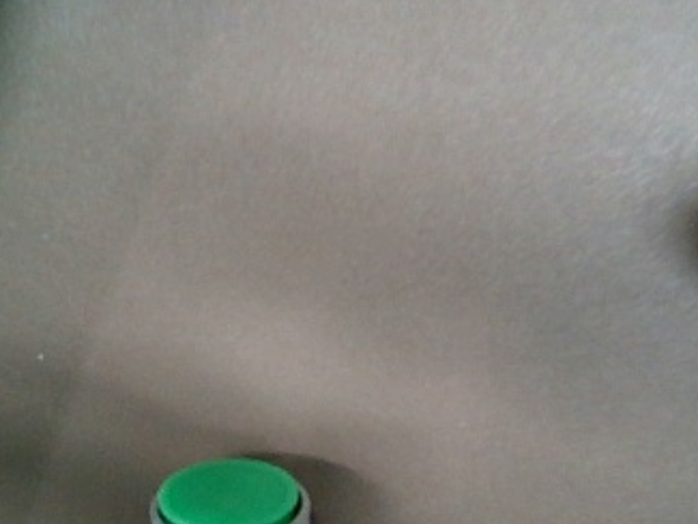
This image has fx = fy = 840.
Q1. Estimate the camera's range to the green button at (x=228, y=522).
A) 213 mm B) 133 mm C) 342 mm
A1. B

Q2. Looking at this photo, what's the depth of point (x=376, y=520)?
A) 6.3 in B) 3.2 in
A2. A

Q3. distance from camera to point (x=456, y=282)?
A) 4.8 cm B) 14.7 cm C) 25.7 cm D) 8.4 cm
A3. B

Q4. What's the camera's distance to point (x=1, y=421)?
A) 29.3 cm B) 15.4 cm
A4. B

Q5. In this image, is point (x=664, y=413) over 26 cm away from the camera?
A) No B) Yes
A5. A

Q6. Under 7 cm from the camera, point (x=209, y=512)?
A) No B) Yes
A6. A

